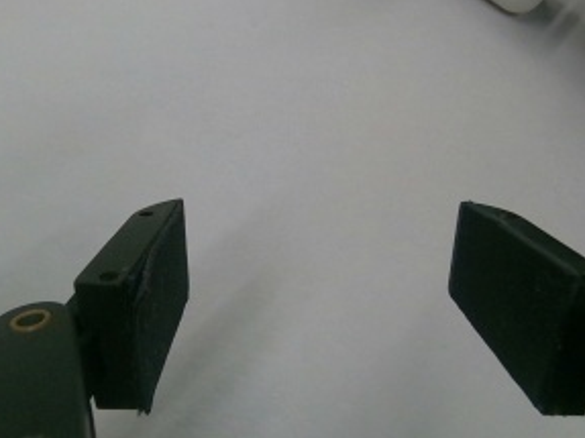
Question: Measure pixel (304, 29) to the white sheet at (249, 113), straight line.
Answer: 7.9 centimetres

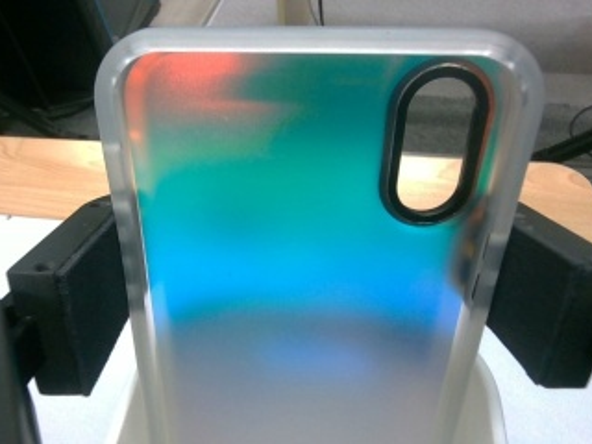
Question: Measure pixel (461, 19) to pixel (61, 73), straight line.
Answer: 162.6 centimetres

